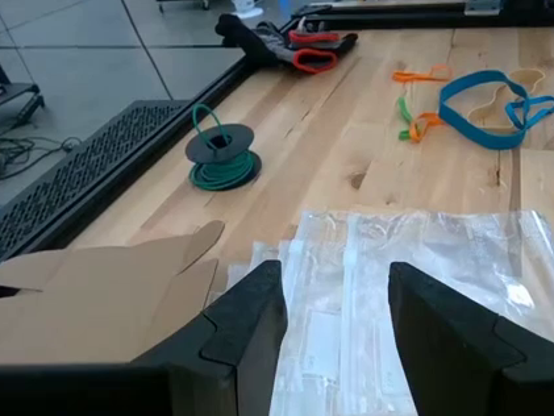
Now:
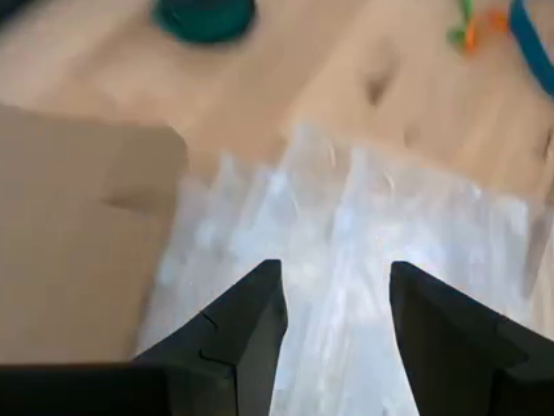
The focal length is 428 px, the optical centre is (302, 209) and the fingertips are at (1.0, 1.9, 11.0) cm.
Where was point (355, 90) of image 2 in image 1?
[341, 185]
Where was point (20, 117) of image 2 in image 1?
[118, 250]
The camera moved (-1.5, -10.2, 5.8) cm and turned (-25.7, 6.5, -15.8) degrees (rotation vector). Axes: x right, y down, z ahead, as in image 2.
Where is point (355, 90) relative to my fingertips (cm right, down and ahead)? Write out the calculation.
Match in image 1: (341, 185)
Lens distortion: small
Corrected for the turn = (341, 185) rotated by (25.7, -6.5, 15.8) degrees = (329, -17)
Parallax in y = -17 - 90 = -107 px
Pixels from centre = -17 - 209 = -226 px
Depth = (focal length × move down - pixels from centre × move ahead) / parallax = (428 × (-10.2) - (-226) × 5.8) / (-107) = (-4365.6 - (-1310.8)) / (-107) = -3054.8 / (-107) = 28.5 cm
Right of the camera = (x - centre x) × depth / focal length = (355 - 302) × 28.5 / 428 = 3.5 cm
Down from the camera = (y - centre y) × depth / focal length = (90 - 209) × 28.5 / 428 = -7.9 cm
From the fingertips = (right, down, depth) - fingertips = (3.5, -7.9, 28.5) - (1.0, 1.9, 11.0) = (2.5, -9.8, 17.5) cm
Between the fingers? no
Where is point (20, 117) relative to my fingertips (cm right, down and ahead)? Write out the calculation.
Match in image 1: (118, 250)
Lens distortion: small
Corrected for the turn = (118, 250) rotated by (25.7, -6.5, 15.8) degrees = (61, -20)
Parallax in y = -20 - 117 = -137 px
Pixels from centre = -20 - 209 = -229 px
Depth = (focal length × move down - pixels from centre × move ahead) / parallax = (428 × (-10.2) - (-229) × 5.8) / (-137) = (-4365.6 - (-1328.2)) / (-137) = -3037.4 / (-137) = 22.2 cm
Right of the camera ≈ -14.8 cm
Down from the camera ≈ -4.8 cm
From the fingertips = (right, down, depth) - fingertips = (-14.8, -4.8, 22.2) - (1.0, 1.9, 11.0) = (-15.8, -6.7, 11.2) cm
Between the fingers? no
